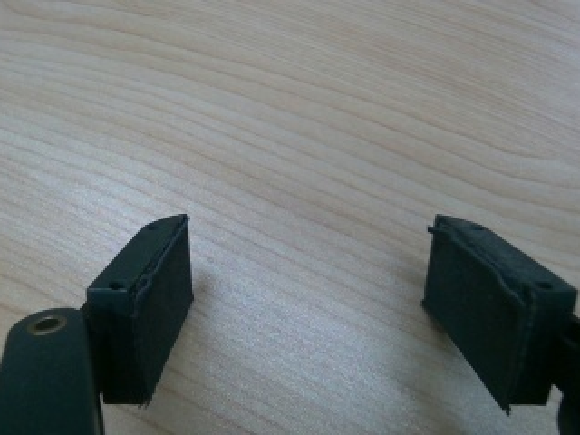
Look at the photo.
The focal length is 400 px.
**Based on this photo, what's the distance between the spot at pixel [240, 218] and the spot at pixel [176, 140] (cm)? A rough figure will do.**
4 cm.

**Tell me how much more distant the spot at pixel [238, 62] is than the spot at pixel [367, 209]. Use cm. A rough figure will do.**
3 cm.

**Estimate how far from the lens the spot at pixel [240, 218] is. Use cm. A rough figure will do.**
12 cm.

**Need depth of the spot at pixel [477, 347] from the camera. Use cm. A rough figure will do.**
7 cm.

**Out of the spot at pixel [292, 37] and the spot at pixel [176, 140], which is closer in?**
The spot at pixel [176, 140].

